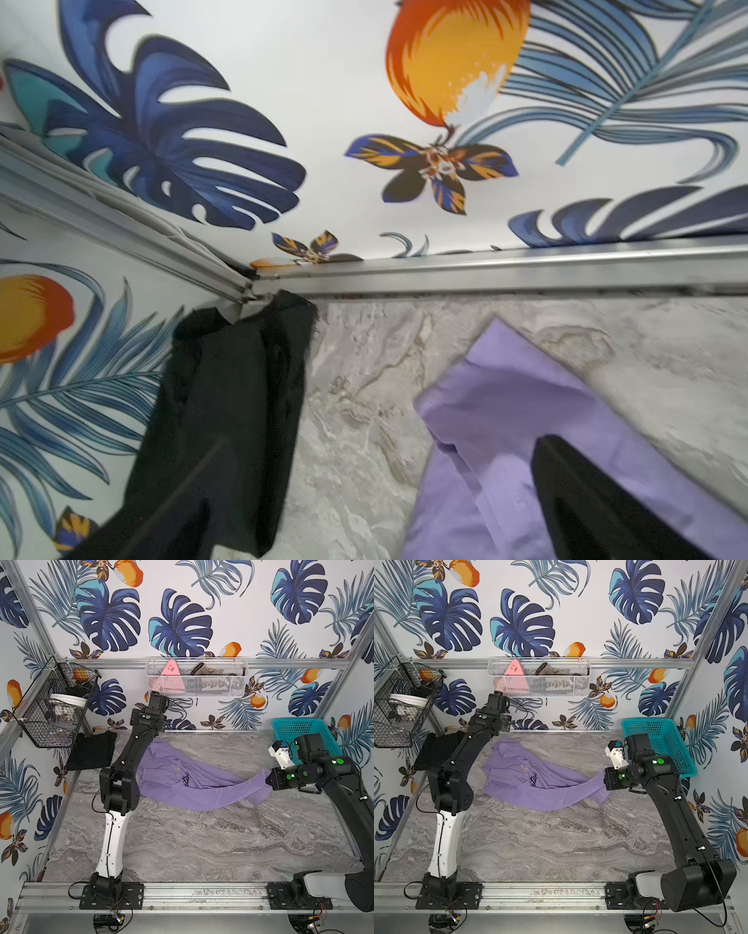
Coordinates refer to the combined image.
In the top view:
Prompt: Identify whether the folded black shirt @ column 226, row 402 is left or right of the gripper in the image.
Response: Left

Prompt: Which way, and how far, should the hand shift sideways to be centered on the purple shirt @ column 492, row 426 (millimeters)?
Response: Right 91 mm

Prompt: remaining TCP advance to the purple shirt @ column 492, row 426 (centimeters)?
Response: 12.4 cm

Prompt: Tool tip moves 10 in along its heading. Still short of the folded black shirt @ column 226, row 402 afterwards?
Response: No

